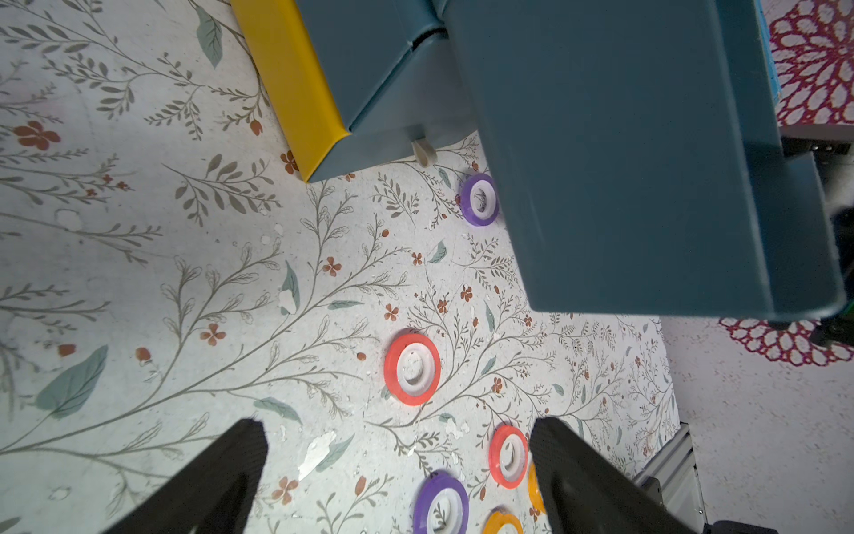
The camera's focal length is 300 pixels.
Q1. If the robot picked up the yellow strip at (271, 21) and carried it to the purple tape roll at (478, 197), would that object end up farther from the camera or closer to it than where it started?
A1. Farther

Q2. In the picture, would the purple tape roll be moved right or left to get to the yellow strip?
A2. Left

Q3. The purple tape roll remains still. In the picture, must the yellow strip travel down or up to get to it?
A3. Down

